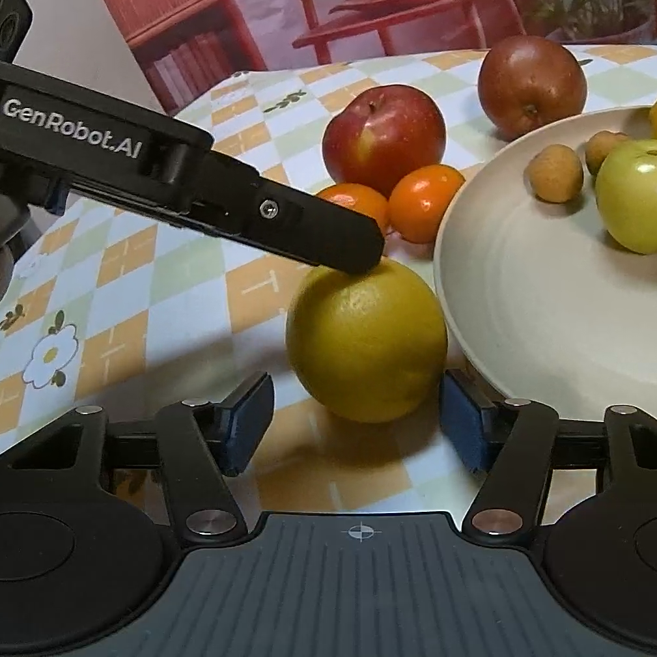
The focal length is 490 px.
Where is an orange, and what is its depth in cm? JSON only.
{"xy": [419, 202], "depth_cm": 22.2}
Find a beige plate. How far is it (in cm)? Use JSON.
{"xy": [574, 323], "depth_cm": 16.9}
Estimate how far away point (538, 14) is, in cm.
87.3
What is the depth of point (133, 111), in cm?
8.9
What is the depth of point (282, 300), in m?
0.243
